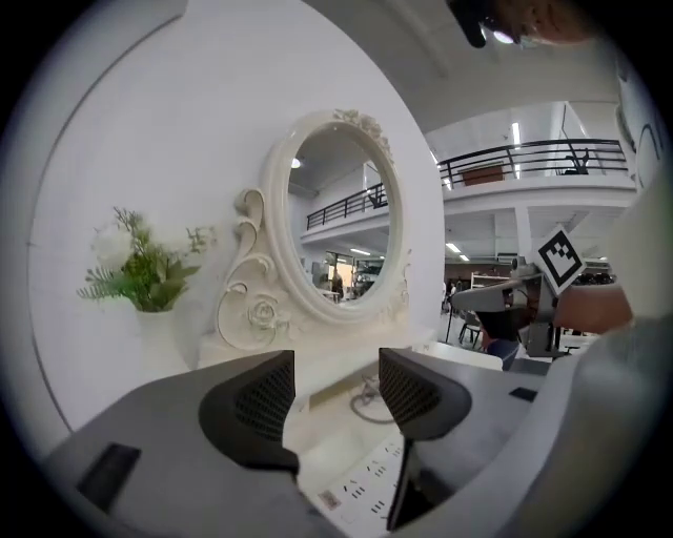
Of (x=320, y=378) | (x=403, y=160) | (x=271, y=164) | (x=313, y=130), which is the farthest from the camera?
(x=403, y=160)

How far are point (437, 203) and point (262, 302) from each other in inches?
51.48

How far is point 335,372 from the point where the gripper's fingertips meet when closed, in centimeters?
21.5

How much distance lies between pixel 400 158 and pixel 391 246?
17.71 inches

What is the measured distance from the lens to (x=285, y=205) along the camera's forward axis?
302 millimetres

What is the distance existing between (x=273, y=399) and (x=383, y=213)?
67.1cm

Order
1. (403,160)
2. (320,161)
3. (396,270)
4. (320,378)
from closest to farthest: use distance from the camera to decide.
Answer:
(320,378)
(320,161)
(396,270)
(403,160)

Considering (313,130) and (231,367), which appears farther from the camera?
(313,130)

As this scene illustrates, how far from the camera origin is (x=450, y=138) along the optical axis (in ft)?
10.290

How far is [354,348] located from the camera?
1.303 feet

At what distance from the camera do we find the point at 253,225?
26.9 centimetres

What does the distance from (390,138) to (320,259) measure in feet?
2.214

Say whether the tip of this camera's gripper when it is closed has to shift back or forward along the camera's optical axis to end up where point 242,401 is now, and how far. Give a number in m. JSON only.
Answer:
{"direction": "back", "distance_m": 0.053}

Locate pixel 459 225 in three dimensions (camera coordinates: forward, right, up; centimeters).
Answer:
(321.0, 294.1, 106.4)

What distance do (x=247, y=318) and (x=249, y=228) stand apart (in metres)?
0.169

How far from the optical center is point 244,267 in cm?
26.7

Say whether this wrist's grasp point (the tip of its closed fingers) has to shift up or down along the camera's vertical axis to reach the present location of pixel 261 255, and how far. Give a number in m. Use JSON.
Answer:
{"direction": "up", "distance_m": 0.079}

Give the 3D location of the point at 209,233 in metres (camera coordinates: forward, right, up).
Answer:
(0.241, -0.235, 0.065)

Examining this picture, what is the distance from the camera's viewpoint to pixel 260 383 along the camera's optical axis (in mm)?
73

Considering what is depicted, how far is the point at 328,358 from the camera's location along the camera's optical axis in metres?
0.328

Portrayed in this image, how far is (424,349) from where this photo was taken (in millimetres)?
516

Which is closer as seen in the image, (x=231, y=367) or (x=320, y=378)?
(x=231, y=367)

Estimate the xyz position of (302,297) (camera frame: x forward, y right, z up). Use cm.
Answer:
(33.5, -7.6, -6.3)

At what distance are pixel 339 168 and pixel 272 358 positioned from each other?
522 millimetres

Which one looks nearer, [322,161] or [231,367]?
[231,367]

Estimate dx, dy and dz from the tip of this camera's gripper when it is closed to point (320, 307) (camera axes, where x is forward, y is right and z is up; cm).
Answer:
(25.2, -4.8, -3.6)

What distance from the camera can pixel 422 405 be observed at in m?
0.060
